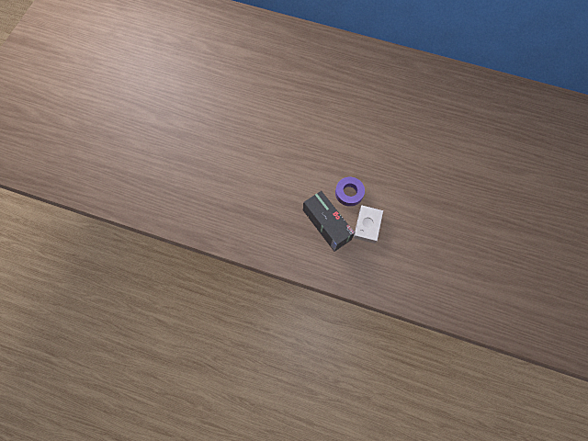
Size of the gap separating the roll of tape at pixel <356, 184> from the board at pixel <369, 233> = 0.4 in
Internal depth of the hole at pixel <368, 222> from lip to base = 0.2 in
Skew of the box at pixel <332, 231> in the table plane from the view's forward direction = 37°
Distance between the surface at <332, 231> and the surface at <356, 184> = 5.5 in
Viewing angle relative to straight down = 20°
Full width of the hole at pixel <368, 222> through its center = 1.0 in
